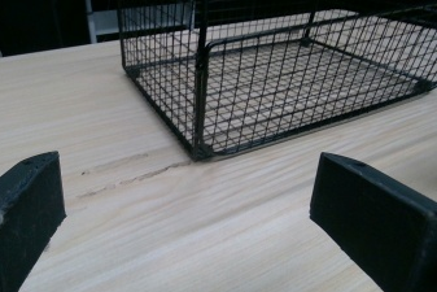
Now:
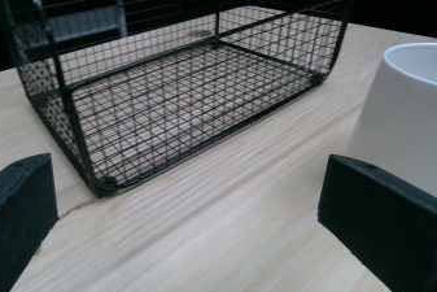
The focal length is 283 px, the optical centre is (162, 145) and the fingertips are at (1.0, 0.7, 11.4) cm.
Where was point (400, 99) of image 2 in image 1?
out of view
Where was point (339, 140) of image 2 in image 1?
out of view
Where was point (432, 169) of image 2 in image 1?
out of view
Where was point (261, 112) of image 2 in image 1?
[360, 109]
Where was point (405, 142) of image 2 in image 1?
out of view
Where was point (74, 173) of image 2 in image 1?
[171, 136]
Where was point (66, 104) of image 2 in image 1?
[201, 59]
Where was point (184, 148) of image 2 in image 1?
[280, 130]
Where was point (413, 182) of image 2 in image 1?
out of view
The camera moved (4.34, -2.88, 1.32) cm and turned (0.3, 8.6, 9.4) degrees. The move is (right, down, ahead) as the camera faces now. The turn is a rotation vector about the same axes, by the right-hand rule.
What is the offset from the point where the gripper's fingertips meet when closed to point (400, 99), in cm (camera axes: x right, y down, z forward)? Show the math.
Match in image 1: out of view, so can't triangulate
Depth ~ 14.7 cm
Right of the camera = (x - centre x) * depth / focal length = (400 - 162) * 14.7 / 283 = 12.4 cm
Down from the camera = (y - centre y) * depth / focal length = (99 - 145) * 14.7 / 283 = -2.4 cm
Offset = (right, down, depth) - fingertips = (12.4, -2.4, 14.7) - (1.0, 0.7, 11.4) = (11.4, -3.1, 3.3) cm
Between the fingers? no
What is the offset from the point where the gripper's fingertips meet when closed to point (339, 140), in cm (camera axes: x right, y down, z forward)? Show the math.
Match in image 1: out of view, so can't triangulate
Depth ~ 26.2 cm
Right of the camera ~ 16.6 cm
Down from the camera ~ -0.5 cm
Offset = (right, down, depth) - fingertips = (16.6, -0.5, 26.2) - (1.0, 0.7, 11.4) = (15.6, -1.2, 14.8) cm
Between the fingers? no
